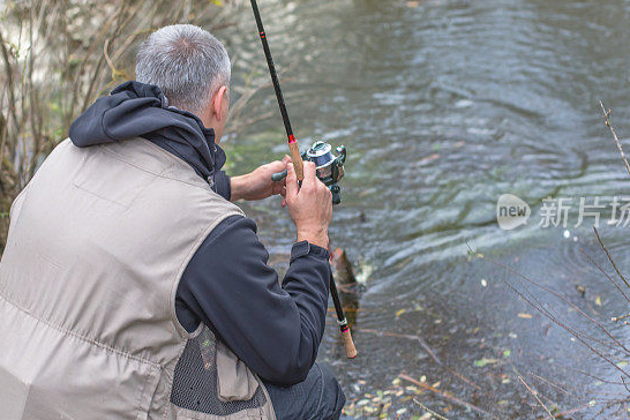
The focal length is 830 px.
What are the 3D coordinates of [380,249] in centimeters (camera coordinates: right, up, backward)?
(38, -23, -483)

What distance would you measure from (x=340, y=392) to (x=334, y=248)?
203 cm

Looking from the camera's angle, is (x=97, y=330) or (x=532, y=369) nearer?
(x=97, y=330)

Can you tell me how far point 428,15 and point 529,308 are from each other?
4786 mm

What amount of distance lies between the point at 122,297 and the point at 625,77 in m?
5.42

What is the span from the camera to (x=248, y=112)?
6.81m

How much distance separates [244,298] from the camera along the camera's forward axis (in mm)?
2087

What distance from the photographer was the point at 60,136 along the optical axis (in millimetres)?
4648

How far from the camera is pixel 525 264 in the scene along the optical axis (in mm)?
4519

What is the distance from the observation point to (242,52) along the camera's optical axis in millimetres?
7881

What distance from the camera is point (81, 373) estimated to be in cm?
207

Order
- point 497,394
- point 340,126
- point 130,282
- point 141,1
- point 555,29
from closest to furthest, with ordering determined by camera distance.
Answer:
point 130,282 → point 497,394 → point 141,1 → point 340,126 → point 555,29

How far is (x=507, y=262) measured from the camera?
458 centimetres

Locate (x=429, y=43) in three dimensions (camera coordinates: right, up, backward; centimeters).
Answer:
(105, 153, -764)

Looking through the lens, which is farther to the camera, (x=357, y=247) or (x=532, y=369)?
(x=357, y=247)

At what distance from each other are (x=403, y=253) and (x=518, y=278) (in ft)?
2.29

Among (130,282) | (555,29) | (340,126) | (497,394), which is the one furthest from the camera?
(555,29)

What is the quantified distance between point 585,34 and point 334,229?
3.61m

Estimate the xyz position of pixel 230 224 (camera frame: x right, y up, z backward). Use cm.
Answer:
(-22, -4, -211)

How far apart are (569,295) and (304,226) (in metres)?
2.13

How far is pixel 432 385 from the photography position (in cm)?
365

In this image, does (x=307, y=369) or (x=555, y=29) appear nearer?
(x=307, y=369)

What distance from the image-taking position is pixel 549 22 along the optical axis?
7.69 metres
